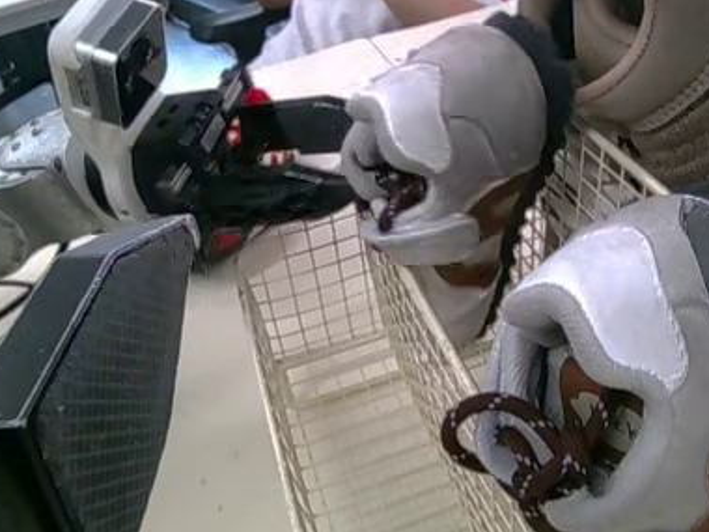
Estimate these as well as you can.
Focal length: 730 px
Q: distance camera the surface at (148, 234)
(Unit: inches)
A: Somewhere near 3.6in.
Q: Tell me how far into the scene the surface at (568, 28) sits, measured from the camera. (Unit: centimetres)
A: Maybe 24.1cm.
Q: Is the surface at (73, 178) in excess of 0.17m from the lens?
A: Yes
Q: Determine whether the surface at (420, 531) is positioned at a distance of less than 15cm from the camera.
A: No
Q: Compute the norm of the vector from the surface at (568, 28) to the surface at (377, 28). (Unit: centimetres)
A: About 78.5cm apart.
